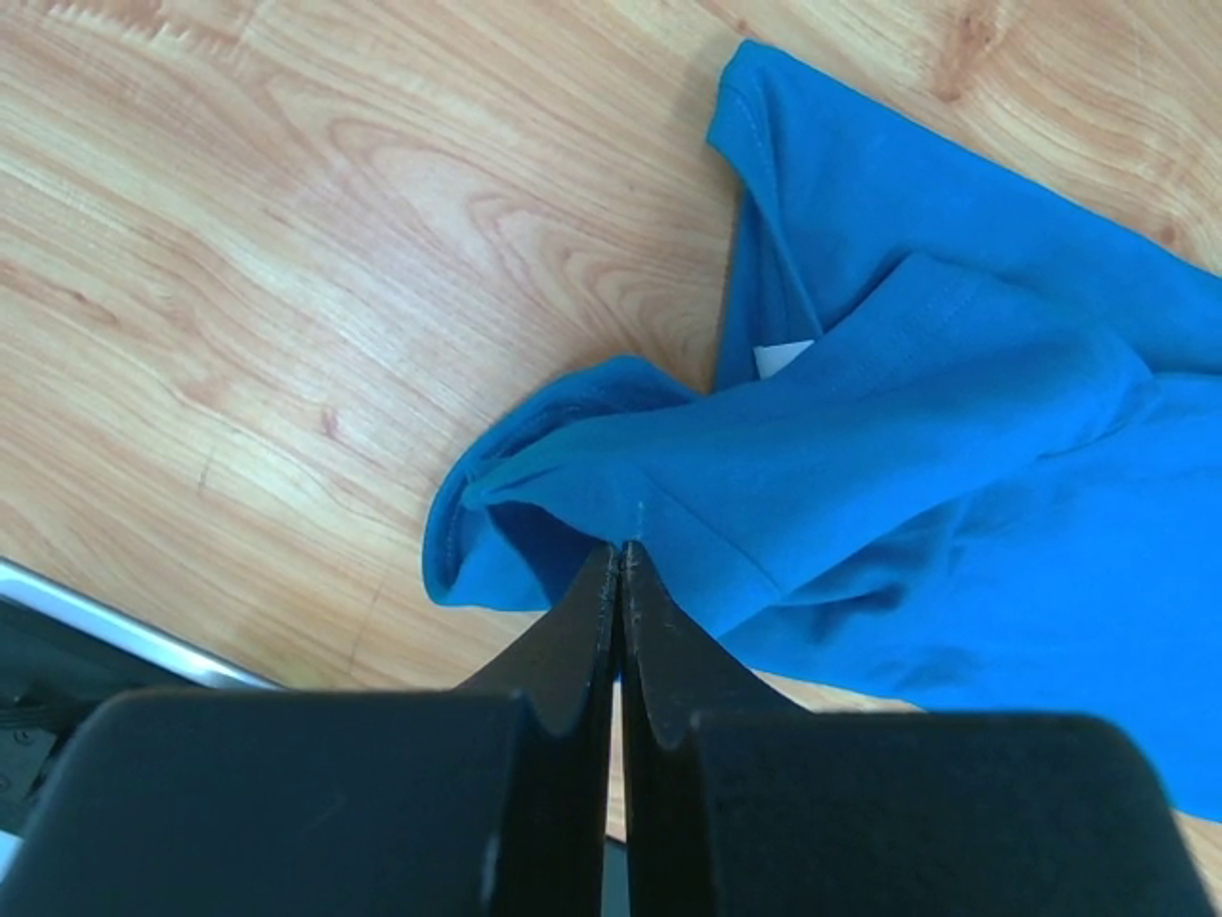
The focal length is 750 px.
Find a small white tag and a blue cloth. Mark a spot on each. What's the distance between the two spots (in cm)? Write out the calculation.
Small white tag: at (774, 358), depth ≈ 22.7 cm
Blue cloth: at (961, 511), depth ≈ 24.1 cm
Difference across the image ≈ 7.9 cm
Depth difference = 24.1 - 22.7 = 1.4 cm
Total distance = sqrt(difference across the image^2 + depth difference^2) = sqrt(7.9^2 + 1.4^2) = 8.0 cm
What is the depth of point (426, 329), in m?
0.223
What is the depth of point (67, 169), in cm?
20.3
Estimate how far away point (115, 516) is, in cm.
22.8
